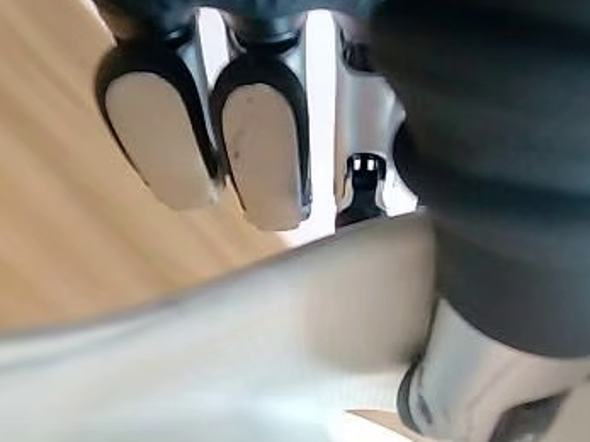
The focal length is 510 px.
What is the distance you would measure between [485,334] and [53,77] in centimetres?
9.0

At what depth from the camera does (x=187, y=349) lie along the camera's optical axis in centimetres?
8.5

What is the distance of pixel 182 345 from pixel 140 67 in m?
0.046

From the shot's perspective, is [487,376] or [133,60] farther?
[133,60]

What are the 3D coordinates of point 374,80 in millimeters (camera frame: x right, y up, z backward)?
(13, 23, -87)

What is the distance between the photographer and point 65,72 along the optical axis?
0.338ft

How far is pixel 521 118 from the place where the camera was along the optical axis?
0.173ft

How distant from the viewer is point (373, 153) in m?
0.111

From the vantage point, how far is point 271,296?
8.2 cm

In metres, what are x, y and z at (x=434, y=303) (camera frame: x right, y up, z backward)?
(0.019, -0.011, -0.069)

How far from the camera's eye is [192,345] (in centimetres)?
8.5

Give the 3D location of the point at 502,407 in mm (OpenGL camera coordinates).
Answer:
(27, -24, -64)

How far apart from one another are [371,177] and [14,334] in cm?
7.5

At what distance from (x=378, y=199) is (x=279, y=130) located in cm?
2.3

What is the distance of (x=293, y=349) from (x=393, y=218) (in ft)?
0.094

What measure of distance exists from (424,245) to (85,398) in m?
0.062

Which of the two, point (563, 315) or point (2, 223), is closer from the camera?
point (563, 315)

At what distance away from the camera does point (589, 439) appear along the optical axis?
0.208ft

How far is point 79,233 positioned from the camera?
0.336 feet

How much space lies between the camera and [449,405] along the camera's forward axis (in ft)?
0.226

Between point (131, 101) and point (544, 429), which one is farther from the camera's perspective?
point (131, 101)
